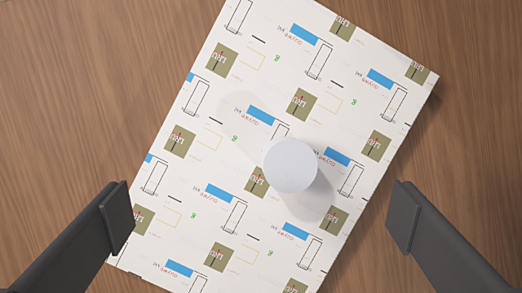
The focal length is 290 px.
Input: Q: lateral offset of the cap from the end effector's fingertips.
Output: Right: 1.8 cm
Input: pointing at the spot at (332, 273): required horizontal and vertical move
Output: Right: 6.1 cm / down: 13.1 cm
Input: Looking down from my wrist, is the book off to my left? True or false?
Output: True
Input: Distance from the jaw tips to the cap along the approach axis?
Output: Roughly 6.6 cm
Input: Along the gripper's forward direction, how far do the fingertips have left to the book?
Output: Roughly 9.7 cm
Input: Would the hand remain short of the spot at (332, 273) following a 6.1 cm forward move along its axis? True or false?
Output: True
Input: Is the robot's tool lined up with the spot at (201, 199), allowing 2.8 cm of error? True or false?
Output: False
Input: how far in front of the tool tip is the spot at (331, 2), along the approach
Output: Roughly 15.2 cm
